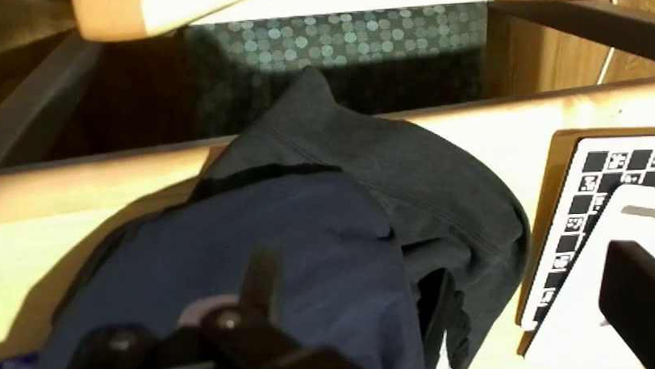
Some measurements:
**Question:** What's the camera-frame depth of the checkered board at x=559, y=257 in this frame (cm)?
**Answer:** 52.8 cm or so.

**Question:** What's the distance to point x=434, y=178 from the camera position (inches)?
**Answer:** 18.3 in from the camera.

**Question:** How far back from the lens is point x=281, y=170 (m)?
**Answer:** About 0.418 m.

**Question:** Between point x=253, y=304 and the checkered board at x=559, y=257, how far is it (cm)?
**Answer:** I get 46.4 cm.

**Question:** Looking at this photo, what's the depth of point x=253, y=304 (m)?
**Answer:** Estimated at 0.124 m.

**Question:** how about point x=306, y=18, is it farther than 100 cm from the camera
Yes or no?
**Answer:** No.

